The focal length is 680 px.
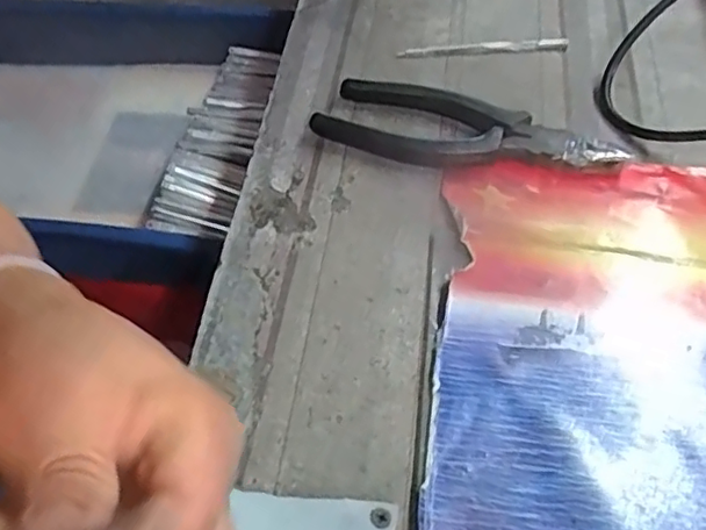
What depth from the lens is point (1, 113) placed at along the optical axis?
646 millimetres

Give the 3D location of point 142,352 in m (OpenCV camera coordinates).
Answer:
(-0.068, 0.028, 0.221)

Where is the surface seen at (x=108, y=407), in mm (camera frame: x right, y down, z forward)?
(-73, 43, 205)

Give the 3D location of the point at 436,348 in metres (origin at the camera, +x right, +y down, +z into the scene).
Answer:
(0.037, 0.037, 0.305)

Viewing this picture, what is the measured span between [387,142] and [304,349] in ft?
0.430

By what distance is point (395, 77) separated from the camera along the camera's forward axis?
15.77 inches

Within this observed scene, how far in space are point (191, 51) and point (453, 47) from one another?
1.049 ft

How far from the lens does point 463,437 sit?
282 mm

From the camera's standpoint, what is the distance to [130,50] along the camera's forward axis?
2.181 ft

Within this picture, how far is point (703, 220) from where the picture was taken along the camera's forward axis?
1.142ft

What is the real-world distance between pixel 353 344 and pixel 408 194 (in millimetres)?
95

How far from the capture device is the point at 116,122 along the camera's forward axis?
636 millimetres

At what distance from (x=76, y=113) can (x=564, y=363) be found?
531 millimetres

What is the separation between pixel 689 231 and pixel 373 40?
0.734ft

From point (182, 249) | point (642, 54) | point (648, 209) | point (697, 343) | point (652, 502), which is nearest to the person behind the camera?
point (652, 502)

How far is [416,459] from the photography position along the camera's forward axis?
279mm

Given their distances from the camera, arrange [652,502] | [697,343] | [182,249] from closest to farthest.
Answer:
[652,502], [697,343], [182,249]

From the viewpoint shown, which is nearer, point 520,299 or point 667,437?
point 667,437

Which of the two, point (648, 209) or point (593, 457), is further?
point (648, 209)

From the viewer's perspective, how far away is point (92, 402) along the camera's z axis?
0.205 meters

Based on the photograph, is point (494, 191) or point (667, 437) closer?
point (667, 437)

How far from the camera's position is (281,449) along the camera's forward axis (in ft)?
0.932

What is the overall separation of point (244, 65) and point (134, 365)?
0.464 m
